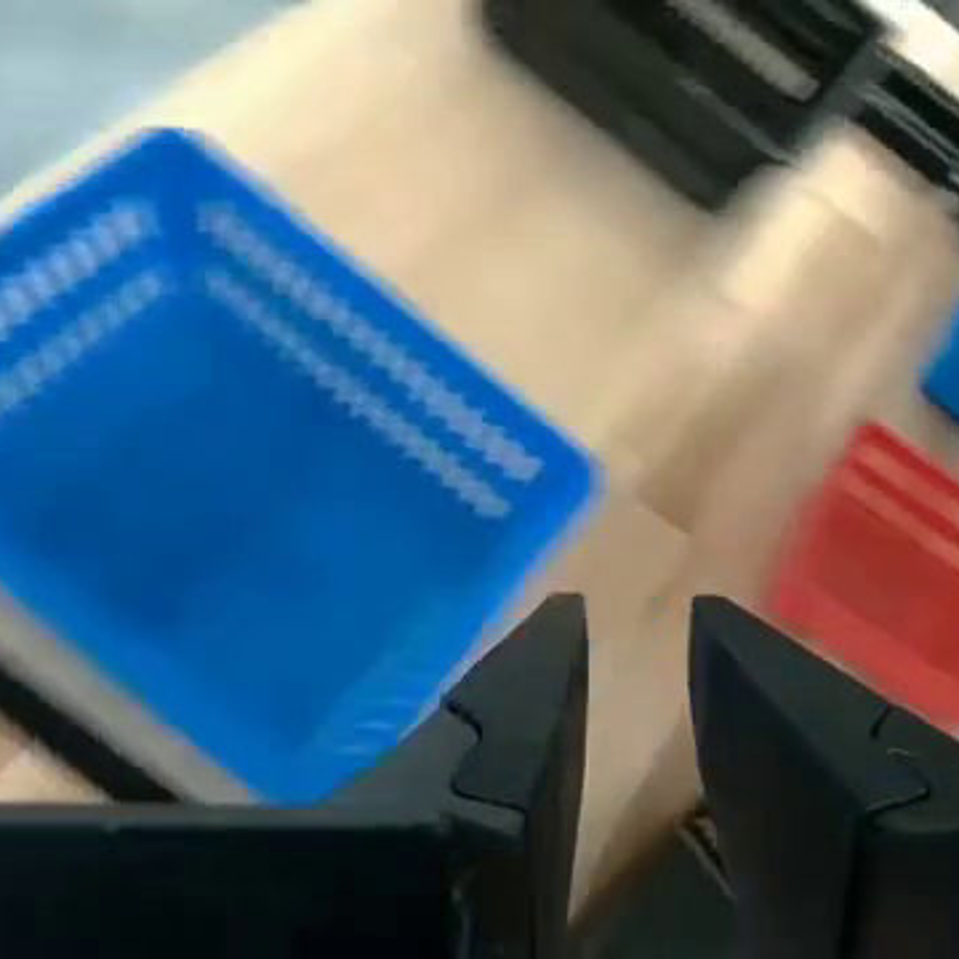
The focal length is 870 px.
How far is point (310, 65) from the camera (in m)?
0.321
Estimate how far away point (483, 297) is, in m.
0.309
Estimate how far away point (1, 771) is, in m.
0.335
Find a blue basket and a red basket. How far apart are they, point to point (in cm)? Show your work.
Blue basket: at (243, 480), depth: about 25.8 cm
Red basket: at (925, 590), depth: about 50.7 cm
Gap in the image plane: about 31.3 cm
Depth gap = 50.7 - 25.8 = 24.9 cm
Total distance = sqrt(gap in the image plane^2 + depth gap^2) = sqrt(31.3^2 + 24.9^2) = 40.0 cm
